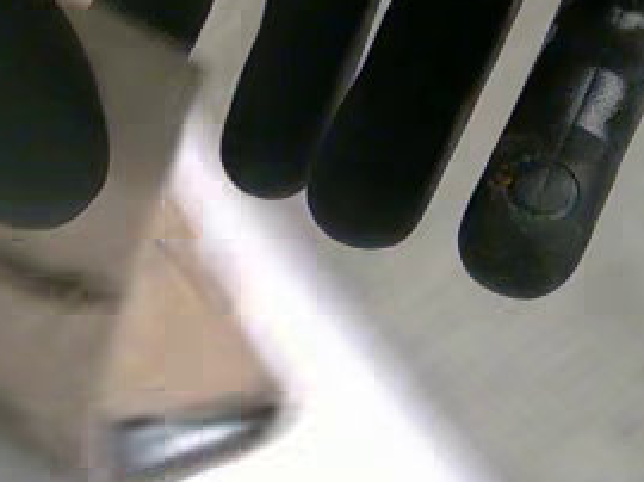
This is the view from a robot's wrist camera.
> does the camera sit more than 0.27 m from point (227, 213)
yes
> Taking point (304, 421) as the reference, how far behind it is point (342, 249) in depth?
0.18 m
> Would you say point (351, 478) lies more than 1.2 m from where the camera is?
no
